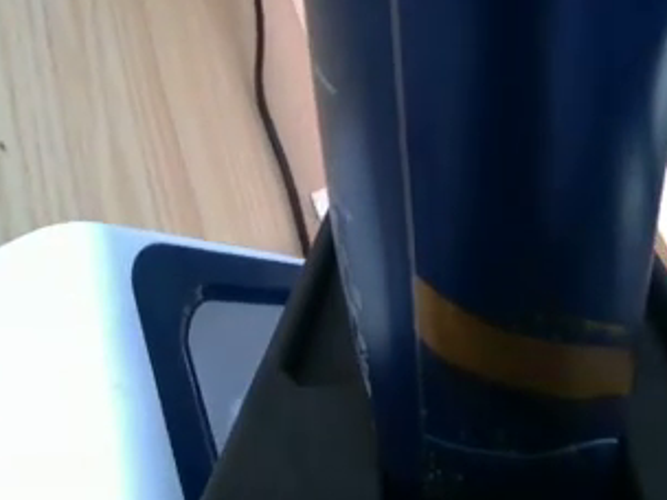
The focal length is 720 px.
If you measured straight from the point at [137, 132] to the point at [53, 455] with a ruler, what would you get? Reply in plain English.
About 18.5 centimetres apart.
Who's farther from the camera here, the point at [58, 466] or the point at [216, 305]? Reply in plain English.
The farther one is the point at [216, 305].
How much distance separates the camera from the point at [102, 437]? Reply in plain English.
The depth is 12.6 centimetres.
Depth to the point at [53, 455], please. Reply in plain English.
The camera is 12.7 centimetres from the point at [53, 455].
How far is the point at [25, 323] from where the picture was taken? Reply in plain English.
Somewhere near 13.5 centimetres.
Which has more distance from the camera: the point at [137, 132] or the point at [229, 141]? Reply in plain English.
The point at [229, 141] is further away.
What is the direct line distance between the point at [102, 437] and the point at [216, 305]? Reply in plain English.
Around 4.0 centimetres.
